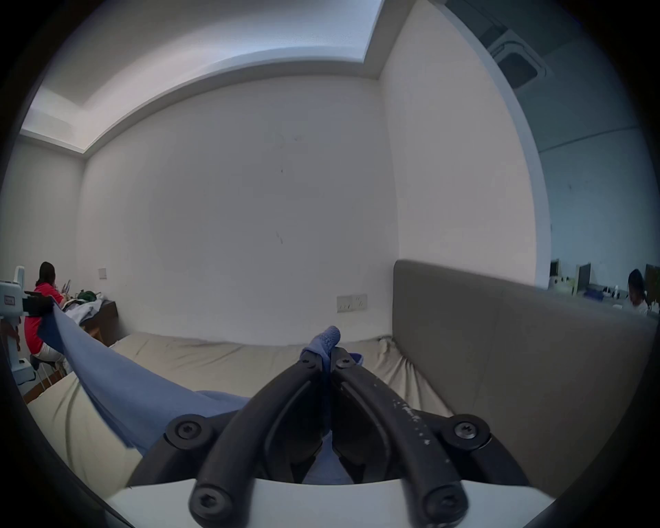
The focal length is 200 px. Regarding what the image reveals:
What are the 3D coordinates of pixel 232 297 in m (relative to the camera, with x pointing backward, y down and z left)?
(-1.062, 0.198, 0.582)

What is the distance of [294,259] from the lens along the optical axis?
1.072 metres

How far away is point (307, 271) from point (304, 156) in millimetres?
674

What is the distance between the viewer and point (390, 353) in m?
0.958

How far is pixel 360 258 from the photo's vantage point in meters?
1.100

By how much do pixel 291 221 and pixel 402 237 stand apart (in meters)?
0.631

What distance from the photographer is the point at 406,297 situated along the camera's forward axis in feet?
2.972

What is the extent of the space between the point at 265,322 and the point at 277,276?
11.78 inches

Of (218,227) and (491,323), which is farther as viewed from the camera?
(218,227)

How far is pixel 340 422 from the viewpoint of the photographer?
0.076 m

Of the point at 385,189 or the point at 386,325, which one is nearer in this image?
the point at 385,189

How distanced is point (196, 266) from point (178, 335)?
0.555 meters

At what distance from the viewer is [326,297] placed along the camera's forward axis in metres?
1.107

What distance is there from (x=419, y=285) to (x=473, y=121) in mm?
664

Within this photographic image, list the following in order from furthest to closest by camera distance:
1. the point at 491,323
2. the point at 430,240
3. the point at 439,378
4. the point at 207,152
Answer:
the point at 207,152 → the point at 430,240 → the point at 439,378 → the point at 491,323

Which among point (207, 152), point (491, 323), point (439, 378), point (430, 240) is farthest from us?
point (207, 152)

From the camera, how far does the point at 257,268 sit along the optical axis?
41.69 inches

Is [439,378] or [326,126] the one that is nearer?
[439,378]

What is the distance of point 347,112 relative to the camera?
101.3 centimetres

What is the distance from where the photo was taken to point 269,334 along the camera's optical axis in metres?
1.102

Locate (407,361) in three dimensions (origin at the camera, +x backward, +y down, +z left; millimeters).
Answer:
(-856, 489, -388)

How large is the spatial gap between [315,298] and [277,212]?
1.729ft

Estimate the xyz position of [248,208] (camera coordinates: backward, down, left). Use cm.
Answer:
(-102.3, -31.9, 46.8)
